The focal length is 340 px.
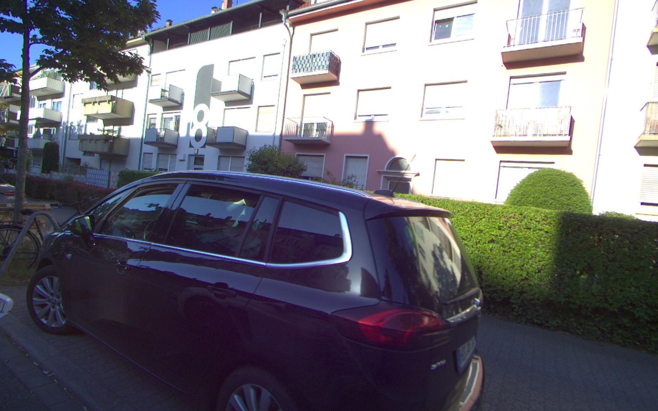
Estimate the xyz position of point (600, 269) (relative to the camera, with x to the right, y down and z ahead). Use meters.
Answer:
(3.65, 0.71, 4.57)

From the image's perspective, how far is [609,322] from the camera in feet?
15.6

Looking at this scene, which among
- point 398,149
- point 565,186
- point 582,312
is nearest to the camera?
point 582,312

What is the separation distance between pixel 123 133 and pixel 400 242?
30595 mm

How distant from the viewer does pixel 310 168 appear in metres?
17.0

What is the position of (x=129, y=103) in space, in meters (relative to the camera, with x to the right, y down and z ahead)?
(-15.18, -8.07, 25.55)

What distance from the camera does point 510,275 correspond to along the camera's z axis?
5.10 m

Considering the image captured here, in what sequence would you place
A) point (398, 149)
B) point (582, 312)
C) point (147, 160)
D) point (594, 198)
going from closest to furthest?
1. point (582, 312)
2. point (594, 198)
3. point (398, 149)
4. point (147, 160)

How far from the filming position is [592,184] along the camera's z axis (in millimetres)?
10845

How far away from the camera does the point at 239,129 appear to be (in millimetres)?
18698

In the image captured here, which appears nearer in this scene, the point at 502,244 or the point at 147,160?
the point at 502,244

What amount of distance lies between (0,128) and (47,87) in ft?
58.4

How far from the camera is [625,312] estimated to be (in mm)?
4646

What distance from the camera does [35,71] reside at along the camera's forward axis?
603 cm

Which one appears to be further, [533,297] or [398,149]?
[398,149]

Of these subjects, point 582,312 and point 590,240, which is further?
point 582,312

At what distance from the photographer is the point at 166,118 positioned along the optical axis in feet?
77.9

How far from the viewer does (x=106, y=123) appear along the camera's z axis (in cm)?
2777

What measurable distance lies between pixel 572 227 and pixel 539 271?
73 cm

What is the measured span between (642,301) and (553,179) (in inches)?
233

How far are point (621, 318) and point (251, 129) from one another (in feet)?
58.4

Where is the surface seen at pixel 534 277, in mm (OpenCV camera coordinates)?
(2974, 888, 4921)

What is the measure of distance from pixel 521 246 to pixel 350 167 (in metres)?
11.2
